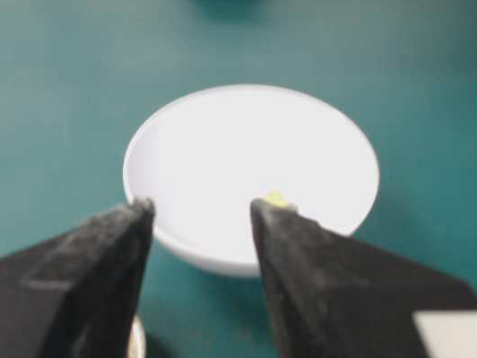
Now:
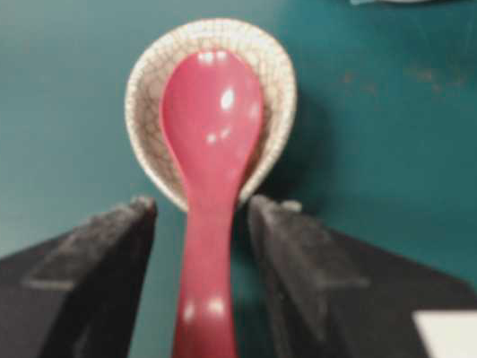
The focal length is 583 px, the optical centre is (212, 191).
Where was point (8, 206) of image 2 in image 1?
out of view
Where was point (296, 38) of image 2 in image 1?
[160, 295]
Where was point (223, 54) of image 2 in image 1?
hidden
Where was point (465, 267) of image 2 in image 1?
out of view
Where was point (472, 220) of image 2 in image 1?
out of view
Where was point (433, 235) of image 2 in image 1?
out of view
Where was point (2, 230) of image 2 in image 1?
out of view
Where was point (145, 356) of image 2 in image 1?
out of view
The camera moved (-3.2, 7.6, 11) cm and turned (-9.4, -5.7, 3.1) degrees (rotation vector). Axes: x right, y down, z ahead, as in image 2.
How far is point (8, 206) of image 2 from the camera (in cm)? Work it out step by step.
Match in image 1: out of view, so can't triangulate
Depth by eye ≈ 22.8 cm
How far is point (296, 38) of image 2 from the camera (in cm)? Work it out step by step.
Match in image 1: (160, 295)
Lens distortion: small
With the camera's turn undone = (160, 295) rotated by (9.4, 5.7, -3.1) degrees = (222, 199)
Parallax in y = 199 − 38 = 161 px
Pixels from centre = 199 − 191 = 8 px
Depth = (focal length × move down − pixels from centre × move ahead) / parallax = (583 × 7.6 − 8 × 11) / 161 = (4430.8 − 88) / 161 = 4342.8 / 161 = 27.0 cm
